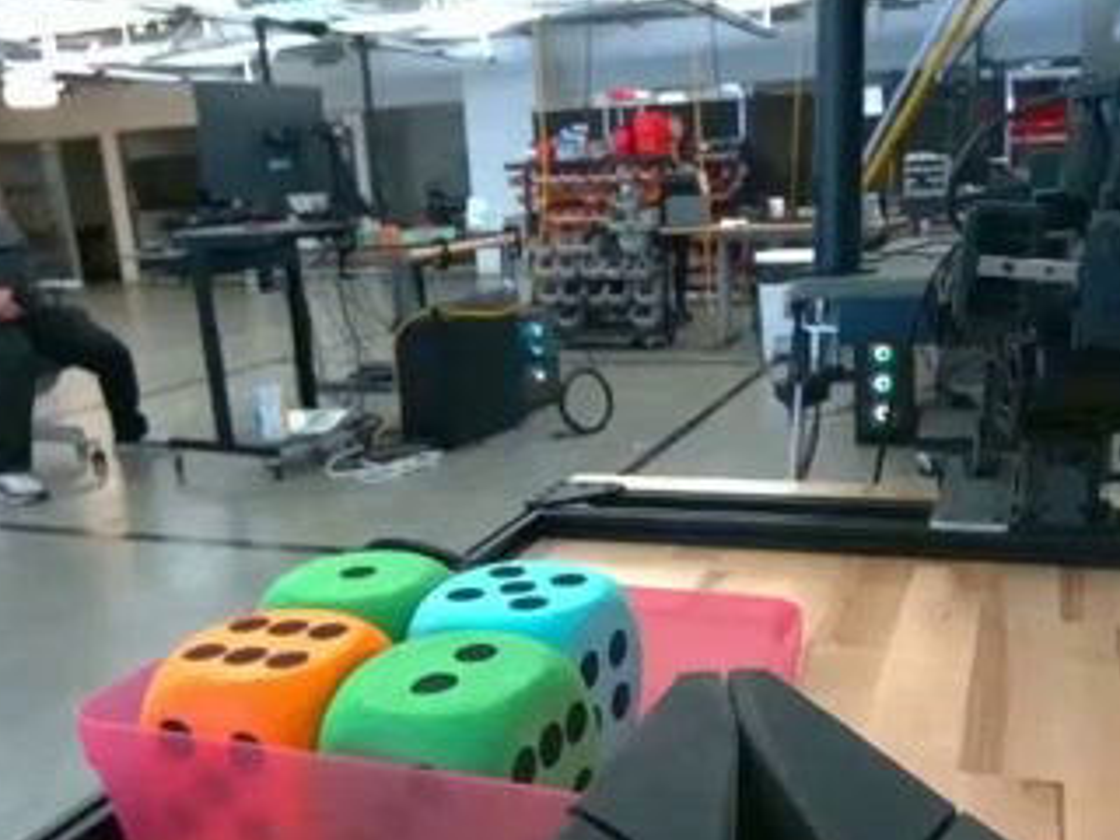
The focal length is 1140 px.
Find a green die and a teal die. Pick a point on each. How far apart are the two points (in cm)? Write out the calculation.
Green die: pixel (463, 701), depth ~ 39.0 cm
Teal die: pixel (558, 603), depth ~ 47.6 cm
Gap in the image plane ~ 3.9 cm
Depth gap = 47.6 - 39.0 = 8.6 cm
Distance = sqrt(gap in the image plane**2 + depth gap**2) = sqrt(3.9**2 + 8.6**2) = 9.4 cm
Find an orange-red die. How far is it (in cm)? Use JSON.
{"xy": [253, 673], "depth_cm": 42.1}
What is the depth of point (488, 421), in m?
4.951
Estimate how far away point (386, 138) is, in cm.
574.0
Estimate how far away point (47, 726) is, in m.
2.592
